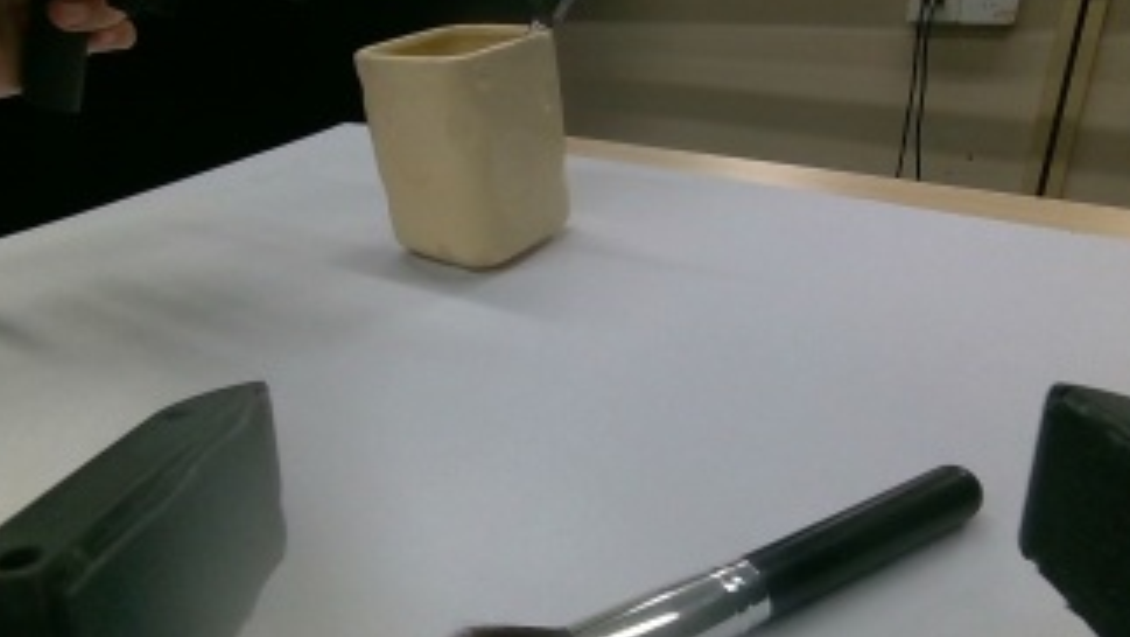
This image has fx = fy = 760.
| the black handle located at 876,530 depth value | 0.204 m |
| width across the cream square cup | 0.097 m |
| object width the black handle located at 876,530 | 0.016 m |
